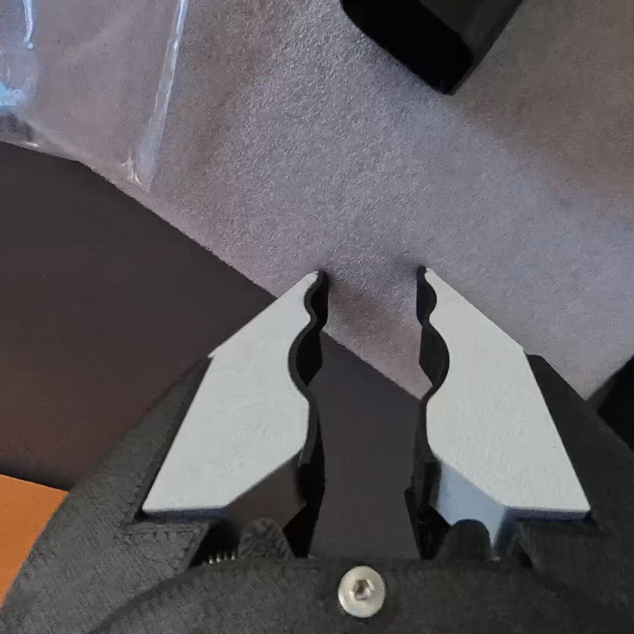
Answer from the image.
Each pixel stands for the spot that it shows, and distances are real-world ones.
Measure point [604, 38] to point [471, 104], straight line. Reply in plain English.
About 47 millimetres apart.
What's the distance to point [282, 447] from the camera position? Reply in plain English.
Looks like 75 millimetres.
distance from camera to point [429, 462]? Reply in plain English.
Depth: 69 millimetres.
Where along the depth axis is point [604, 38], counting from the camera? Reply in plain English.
Looks like 119 millimetres.
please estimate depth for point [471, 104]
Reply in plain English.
The camera is 130 millimetres from point [471, 104].
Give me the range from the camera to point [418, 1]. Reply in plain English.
Around 90 millimetres.
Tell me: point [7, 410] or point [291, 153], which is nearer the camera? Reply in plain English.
I'd say point [291, 153].
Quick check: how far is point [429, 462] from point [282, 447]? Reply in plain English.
~27 millimetres
